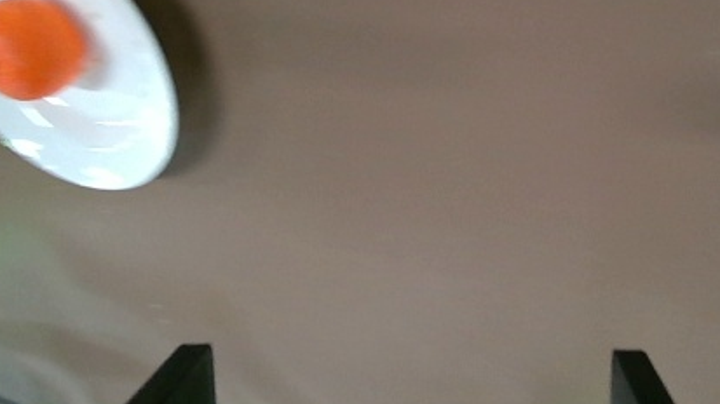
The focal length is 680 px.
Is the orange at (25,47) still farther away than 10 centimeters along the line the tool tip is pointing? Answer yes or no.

yes

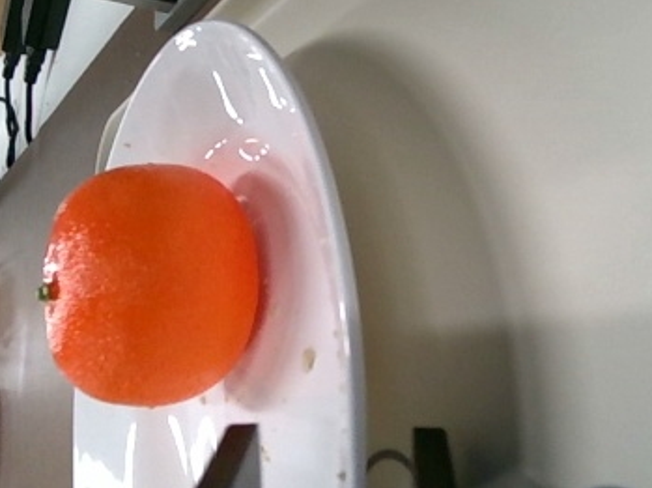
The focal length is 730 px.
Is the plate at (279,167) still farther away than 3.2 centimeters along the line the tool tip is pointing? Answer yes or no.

yes

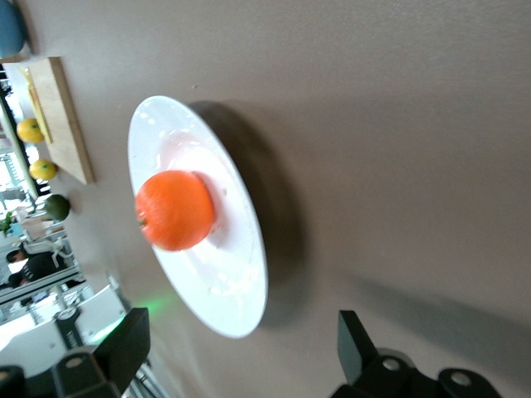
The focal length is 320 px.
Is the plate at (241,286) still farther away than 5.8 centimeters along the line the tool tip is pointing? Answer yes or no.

yes

